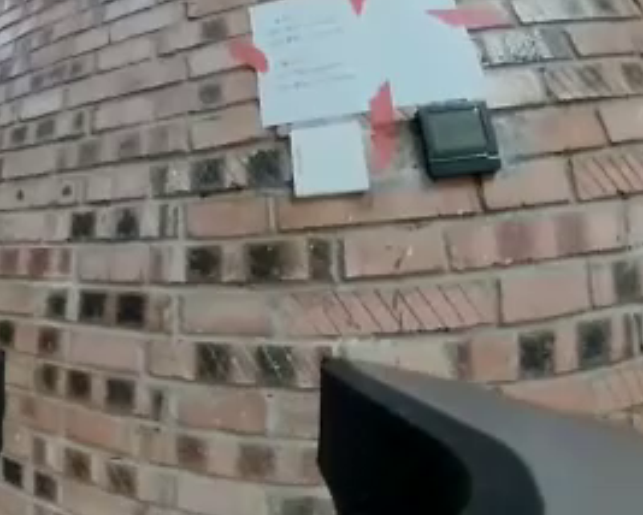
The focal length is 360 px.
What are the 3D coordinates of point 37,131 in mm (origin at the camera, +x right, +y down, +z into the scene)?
(-484, -217, 480)

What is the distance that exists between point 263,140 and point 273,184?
0.062 m

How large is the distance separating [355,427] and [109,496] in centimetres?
53.1

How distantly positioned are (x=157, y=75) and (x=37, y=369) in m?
0.508

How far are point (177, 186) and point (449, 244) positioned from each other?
34.3 centimetres

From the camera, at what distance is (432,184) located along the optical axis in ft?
1.485

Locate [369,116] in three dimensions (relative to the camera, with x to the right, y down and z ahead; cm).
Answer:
(6.7, -17.1, 46.1)

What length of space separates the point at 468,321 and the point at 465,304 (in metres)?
0.018

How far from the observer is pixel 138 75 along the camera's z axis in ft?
1.577

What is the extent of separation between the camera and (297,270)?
0.447 meters

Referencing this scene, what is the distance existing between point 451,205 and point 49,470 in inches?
25.83

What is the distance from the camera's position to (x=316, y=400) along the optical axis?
0.435 meters

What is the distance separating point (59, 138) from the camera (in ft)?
1.562

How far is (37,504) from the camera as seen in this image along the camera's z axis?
1.375 ft

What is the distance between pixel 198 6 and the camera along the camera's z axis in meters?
0.488

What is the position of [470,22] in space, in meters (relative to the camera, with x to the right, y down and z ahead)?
(0.229, -0.299, 0.469)

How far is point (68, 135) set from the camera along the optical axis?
477 millimetres

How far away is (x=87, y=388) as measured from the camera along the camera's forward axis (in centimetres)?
43.8
